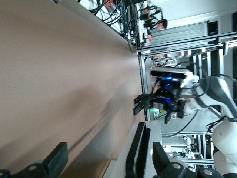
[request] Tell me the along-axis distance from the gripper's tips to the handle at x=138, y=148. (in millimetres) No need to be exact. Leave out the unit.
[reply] 52
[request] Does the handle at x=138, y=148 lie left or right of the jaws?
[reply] right
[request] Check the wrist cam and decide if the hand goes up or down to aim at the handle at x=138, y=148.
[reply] down
